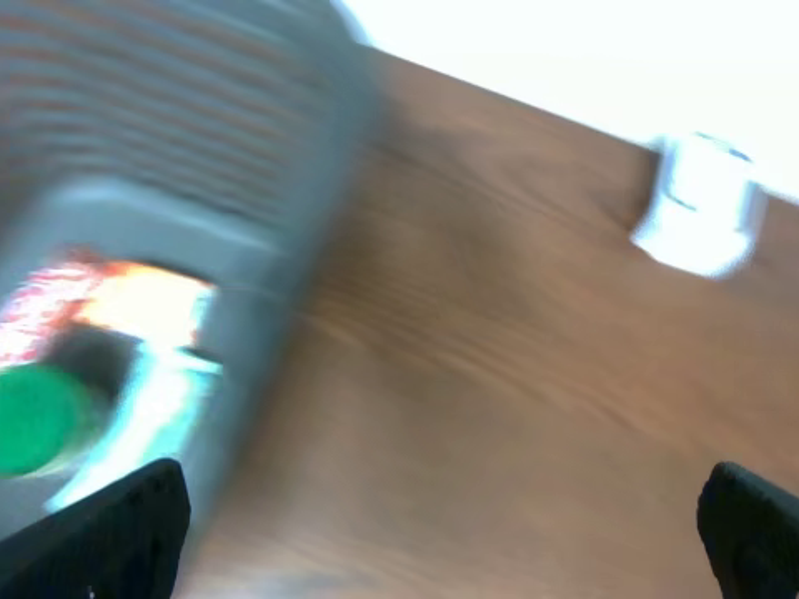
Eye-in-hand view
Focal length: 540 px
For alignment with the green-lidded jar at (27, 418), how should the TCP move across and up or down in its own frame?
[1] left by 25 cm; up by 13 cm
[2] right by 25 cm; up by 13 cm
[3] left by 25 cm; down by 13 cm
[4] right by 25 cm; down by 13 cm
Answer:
[3] left by 25 cm; down by 13 cm
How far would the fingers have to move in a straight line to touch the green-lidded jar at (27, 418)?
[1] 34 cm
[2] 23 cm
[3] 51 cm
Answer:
[1] 34 cm
